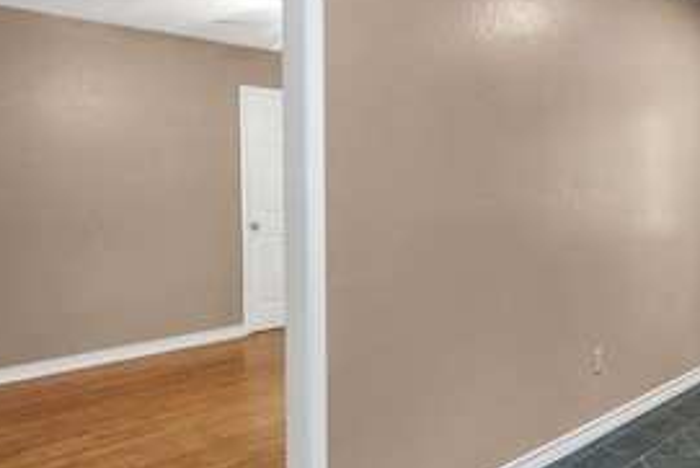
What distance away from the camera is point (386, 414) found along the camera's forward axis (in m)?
2.54

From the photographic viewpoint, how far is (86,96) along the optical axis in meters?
5.71

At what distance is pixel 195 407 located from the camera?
14.9ft

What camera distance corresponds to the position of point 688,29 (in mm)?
4008

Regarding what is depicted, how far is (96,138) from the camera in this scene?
5778 mm

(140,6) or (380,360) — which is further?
(140,6)

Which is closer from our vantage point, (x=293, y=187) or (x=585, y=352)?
(x=293, y=187)

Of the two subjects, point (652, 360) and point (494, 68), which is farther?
point (652, 360)

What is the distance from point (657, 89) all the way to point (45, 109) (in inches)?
159

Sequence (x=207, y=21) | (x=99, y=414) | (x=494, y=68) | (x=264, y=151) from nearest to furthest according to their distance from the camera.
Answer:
(x=494, y=68)
(x=99, y=414)
(x=207, y=21)
(x=264, y=151)

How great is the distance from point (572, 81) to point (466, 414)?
5.17 ft

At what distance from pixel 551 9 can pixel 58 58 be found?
3.69m

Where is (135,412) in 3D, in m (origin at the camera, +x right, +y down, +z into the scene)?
(-1.10, 0.97, 4.52)

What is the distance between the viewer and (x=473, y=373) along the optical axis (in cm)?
284

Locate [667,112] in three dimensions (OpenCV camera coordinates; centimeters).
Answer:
(181, -69, 386)

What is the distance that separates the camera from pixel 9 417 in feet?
15.1

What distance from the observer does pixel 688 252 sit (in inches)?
160

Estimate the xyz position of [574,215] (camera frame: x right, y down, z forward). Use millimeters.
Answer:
(1052, -82, 3275)

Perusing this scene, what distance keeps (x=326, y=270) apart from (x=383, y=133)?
50 centimetres

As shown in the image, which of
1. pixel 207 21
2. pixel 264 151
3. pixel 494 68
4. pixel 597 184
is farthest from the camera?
pixel 264 151

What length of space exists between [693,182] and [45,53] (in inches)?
171

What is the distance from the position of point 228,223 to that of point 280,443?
3023 mm

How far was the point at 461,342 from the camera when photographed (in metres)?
2.78
